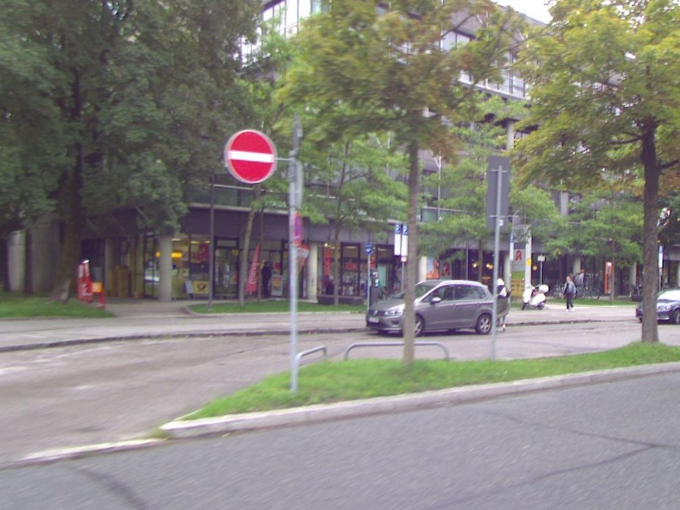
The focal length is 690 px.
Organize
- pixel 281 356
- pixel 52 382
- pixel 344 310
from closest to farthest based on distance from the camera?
1. pixel 52 382
2. pixel 281 356
3. pixel 344 310

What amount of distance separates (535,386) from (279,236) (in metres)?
26.1

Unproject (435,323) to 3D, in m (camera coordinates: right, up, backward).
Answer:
(2.79, -1.90, -19.66)

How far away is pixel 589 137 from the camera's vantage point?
13800 mm

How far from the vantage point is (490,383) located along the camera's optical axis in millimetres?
9645

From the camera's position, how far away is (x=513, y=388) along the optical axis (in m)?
9.74

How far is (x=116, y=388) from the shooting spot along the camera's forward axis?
33.1ft

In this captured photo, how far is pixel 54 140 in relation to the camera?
740 inches

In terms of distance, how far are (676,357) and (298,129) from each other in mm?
8356

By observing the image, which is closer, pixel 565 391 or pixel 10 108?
pixel 565 391

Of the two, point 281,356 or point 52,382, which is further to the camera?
point 281,356

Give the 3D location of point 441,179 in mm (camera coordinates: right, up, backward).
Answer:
(4919, 3486, -33004)

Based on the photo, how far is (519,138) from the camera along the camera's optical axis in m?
15.4

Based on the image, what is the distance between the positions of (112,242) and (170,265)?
7.90 m

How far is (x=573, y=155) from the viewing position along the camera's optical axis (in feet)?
44.4

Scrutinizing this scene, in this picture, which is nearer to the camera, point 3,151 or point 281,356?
point 281,356

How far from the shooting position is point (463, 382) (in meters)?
9.62

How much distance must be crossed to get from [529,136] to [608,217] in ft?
85.7

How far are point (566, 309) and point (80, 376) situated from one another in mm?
25432

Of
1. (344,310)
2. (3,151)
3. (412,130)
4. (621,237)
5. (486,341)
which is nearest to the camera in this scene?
(412,130)

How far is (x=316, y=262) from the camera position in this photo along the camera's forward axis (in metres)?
37.1

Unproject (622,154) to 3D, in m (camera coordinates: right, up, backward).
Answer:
(5.91, 2.04, -13.95)

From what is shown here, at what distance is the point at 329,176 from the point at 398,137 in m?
22.4
